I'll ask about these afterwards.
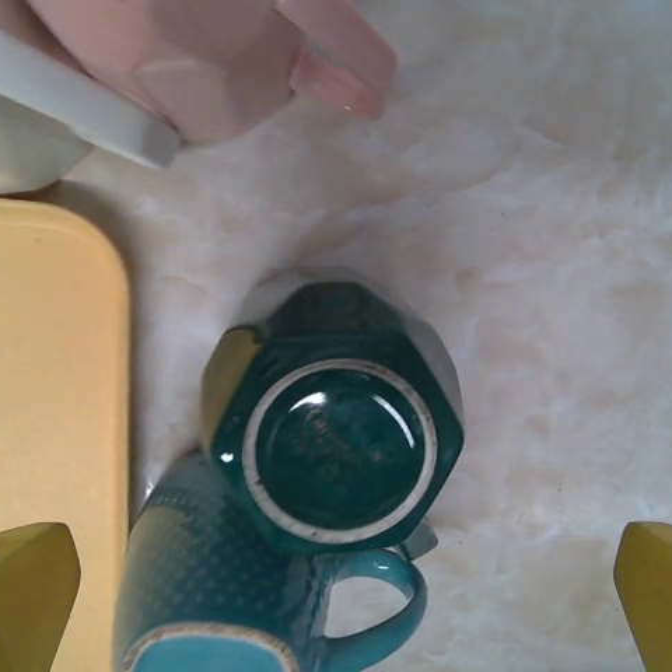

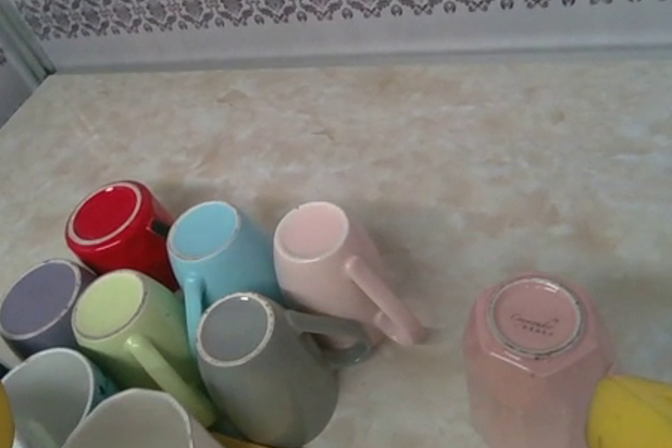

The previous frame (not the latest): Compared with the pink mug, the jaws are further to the right in the image.
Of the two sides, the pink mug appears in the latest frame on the right.
